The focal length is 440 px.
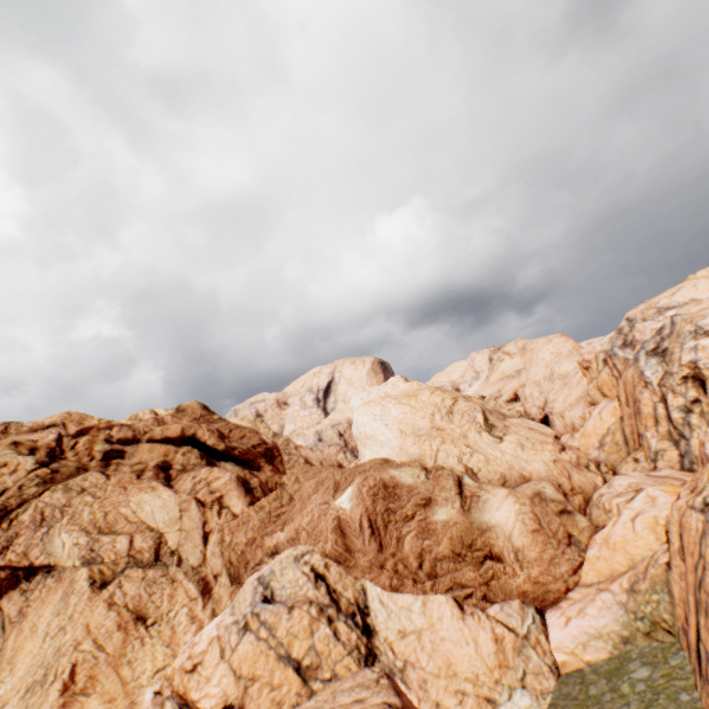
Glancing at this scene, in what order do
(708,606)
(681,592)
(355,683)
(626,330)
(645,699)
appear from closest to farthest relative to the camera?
(355,683) < (708,606) < (645,699) < (681,592) < (626,330)

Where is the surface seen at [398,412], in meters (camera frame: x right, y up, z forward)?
(4.29, -5.46, 41.79)

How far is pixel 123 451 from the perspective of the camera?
41.3 metres

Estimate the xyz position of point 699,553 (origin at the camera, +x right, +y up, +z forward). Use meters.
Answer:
(14.73, -8.50, 18.20)

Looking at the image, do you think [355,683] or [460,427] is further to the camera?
[460,427]

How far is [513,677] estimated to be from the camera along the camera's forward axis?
76.7 feet

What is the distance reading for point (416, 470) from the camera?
31225mm

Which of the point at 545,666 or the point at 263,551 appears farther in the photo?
the point at 263,551

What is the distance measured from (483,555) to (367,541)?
731 cm

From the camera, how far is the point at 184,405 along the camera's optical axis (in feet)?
185

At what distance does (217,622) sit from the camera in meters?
26.4

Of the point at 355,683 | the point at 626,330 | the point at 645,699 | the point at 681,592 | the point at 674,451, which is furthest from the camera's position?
the point at 626,330

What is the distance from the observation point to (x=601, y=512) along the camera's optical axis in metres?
31.1

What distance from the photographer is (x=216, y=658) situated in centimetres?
2495

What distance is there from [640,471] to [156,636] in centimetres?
3942

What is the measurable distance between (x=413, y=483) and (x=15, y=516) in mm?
26980

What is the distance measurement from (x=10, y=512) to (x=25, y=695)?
11466 millimetres

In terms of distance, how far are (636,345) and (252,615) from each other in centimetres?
4619

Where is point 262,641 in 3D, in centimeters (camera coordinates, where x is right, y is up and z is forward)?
(-481, -1535, 2468)

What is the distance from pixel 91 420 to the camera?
41.2 m

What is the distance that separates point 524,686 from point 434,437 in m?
18.5

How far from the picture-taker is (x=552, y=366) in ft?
239

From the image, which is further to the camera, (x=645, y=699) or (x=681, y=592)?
(x=681, y=592)
